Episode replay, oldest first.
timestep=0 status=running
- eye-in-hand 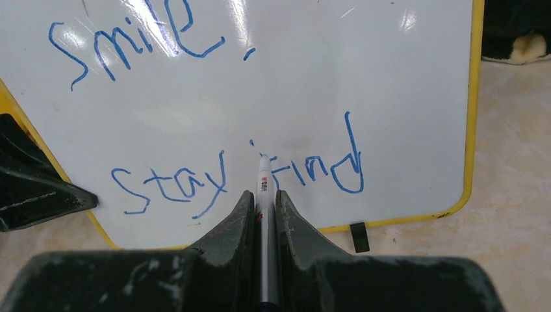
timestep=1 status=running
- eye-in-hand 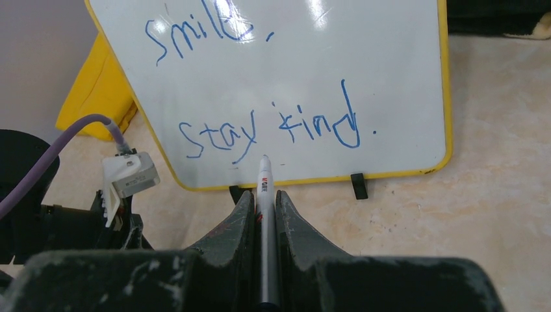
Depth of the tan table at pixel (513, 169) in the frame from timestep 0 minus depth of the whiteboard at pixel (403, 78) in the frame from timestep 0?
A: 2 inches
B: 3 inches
B

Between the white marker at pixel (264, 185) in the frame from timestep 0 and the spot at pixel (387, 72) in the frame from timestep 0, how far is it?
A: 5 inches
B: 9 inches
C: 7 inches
A

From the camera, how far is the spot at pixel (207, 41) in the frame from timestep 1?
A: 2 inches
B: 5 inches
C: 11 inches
C

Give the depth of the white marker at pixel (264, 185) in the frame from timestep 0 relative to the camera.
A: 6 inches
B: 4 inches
A

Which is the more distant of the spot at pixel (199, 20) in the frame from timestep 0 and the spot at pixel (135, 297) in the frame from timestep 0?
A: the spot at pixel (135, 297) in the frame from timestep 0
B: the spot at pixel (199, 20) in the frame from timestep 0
B

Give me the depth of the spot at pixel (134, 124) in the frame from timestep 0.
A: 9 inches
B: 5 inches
A

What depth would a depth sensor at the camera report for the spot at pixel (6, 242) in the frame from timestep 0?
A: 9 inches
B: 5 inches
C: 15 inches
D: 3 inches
C

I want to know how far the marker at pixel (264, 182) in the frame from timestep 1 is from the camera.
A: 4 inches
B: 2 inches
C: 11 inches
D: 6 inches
D

